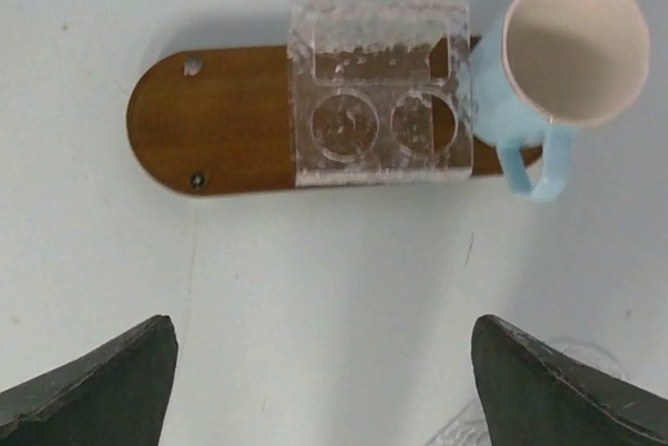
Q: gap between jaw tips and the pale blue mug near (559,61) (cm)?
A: 26.3cm
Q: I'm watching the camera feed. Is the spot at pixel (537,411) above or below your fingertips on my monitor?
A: below
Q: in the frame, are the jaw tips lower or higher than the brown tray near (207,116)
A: lower
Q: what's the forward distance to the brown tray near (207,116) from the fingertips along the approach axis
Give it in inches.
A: 9.1in
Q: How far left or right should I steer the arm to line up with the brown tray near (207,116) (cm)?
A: left by 7.9cm
